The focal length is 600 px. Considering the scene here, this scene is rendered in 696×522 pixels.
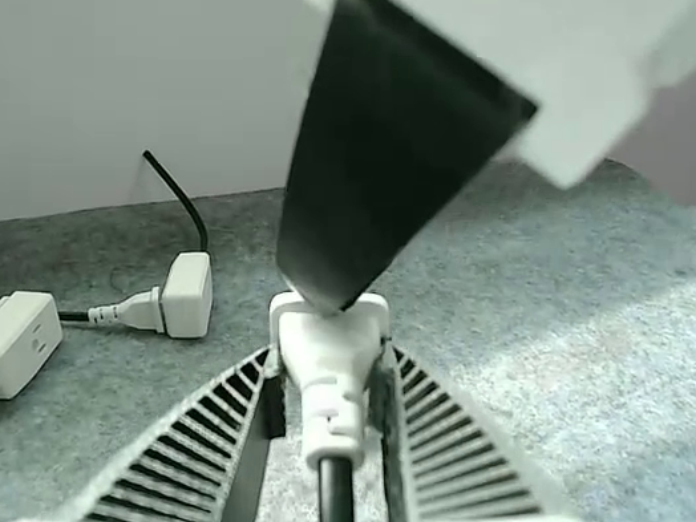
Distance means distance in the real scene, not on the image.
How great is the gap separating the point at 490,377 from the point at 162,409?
175mm

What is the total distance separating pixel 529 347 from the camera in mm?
366

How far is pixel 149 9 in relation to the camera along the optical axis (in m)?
0.39

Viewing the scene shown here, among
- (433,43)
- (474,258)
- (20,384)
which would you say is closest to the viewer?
(433,43)

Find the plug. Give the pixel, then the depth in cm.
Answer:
[328, 381], 11.9 cm

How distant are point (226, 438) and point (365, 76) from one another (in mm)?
61

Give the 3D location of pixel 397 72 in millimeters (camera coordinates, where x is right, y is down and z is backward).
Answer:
(6, -23, -73)

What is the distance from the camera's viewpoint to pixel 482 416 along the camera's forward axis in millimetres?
100

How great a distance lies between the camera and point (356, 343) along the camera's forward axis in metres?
0.13

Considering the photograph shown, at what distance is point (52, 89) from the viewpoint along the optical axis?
15.09 inches

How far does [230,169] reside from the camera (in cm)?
47.9

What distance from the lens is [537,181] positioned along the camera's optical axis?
635mm

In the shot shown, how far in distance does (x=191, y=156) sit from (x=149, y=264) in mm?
111

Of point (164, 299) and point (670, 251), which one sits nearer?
point (164, 299)

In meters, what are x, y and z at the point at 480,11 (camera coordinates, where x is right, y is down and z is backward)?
(0.015, -0.028, -0.069)

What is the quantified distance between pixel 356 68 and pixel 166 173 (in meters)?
0.39

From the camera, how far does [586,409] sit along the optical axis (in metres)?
0.32

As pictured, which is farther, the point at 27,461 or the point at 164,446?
the point at 27,461
